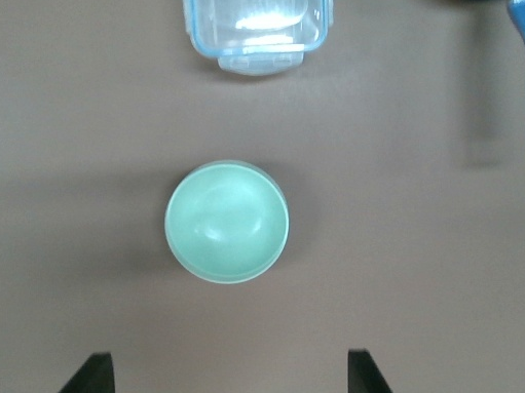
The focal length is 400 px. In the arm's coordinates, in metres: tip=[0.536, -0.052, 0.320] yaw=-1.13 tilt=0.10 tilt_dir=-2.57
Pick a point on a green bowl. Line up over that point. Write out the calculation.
Green bowl: pixel (226, 212)
Going straight down, the gripper lands at: (241, 209)
Offset right in the picture ≈ -0.017 m
Offset up in the picture ≈ -0.004 m
Picture right, in the arm's axes = (cos(yaw), sin(yaw)) = (cos(-1.13), sin(-1.13)) = (0.427, -0.904)
Picture up, in the arm's axes = (-sin(yaw), cos(yaw)) = (0.904, 0.427)
Move = offset right * picture right + offset up * picture up = -0.017 * (0.427, -0.904) + (-0.004) * (0.904, 0.427) = (-0.011, 0.014) m
Target = tip + move = (0.536, -0.052) + (-0.011, 0.014) = (0.525, -0.038) m
Length of the move = sqrt((-0.011)^2 + 0.014^2) = 0.018 m
Lined up already (within 0.02 m)? 0.018 < 0.02, so yes
